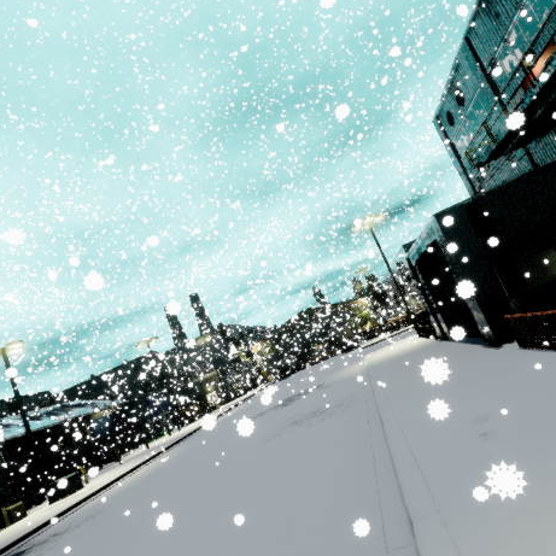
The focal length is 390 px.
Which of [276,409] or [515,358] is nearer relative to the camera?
[515,358]

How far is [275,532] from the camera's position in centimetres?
620

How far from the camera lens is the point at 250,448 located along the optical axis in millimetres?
14762

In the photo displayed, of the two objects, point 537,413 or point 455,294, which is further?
point 455,294

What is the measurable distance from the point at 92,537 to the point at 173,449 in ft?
52.4

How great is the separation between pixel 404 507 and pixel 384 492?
2.45 ft

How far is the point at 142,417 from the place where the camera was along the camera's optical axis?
4771 centimetres

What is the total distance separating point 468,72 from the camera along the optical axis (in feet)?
76.8

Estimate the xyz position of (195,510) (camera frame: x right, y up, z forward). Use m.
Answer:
(-2.06, -5.93, 9.48)

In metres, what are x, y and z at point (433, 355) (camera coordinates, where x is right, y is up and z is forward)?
(6.87, -3.46, 16.44)

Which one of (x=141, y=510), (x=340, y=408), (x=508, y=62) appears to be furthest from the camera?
(x=508, y=62)

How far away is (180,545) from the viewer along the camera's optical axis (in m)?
7.53

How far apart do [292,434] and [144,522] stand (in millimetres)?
5515

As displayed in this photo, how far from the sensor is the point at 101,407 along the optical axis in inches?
1750

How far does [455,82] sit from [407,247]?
31.7 meters

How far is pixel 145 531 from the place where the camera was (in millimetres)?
9603

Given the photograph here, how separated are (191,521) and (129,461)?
76.6 ft

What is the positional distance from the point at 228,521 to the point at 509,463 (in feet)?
18.7

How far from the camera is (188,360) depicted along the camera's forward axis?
66.6 m

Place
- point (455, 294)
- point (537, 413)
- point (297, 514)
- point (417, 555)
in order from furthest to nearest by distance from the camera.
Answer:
point (455, 294)
point (297, 514)
point (537, 413)
point (417, 555)

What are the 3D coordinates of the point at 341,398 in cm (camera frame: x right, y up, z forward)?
(296, -558, 1716)

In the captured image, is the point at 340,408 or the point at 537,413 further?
the point at 340,408

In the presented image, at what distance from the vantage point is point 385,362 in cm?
2154
